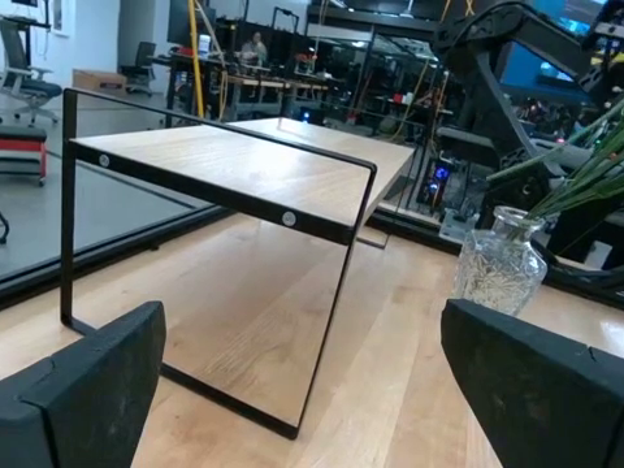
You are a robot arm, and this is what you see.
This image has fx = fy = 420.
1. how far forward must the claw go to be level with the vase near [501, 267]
25.1 centimetres.
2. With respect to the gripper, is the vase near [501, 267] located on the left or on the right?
Right.
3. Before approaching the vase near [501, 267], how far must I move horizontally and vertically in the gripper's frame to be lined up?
20.6 centimetres right, then 9.8 centimetres down.
